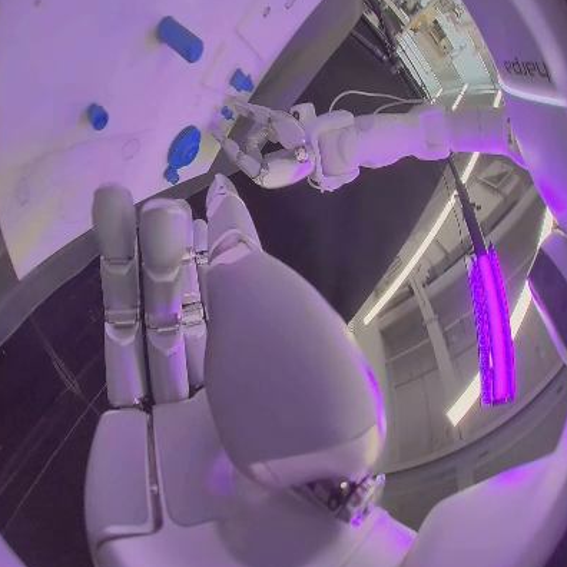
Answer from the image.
Operator: Distance from camera to point (255,73): does it exceed 200 mm?
Robot: Yes
Operator: Find the depth of point (188,182). [millimetres]
Robot: 366
Operator: Point (385,330) is how far from the camera, in millimetres?
Robot: 2821
Operator: Distance of point (390,218) from the lens, in millimetres?
Robot: 1037
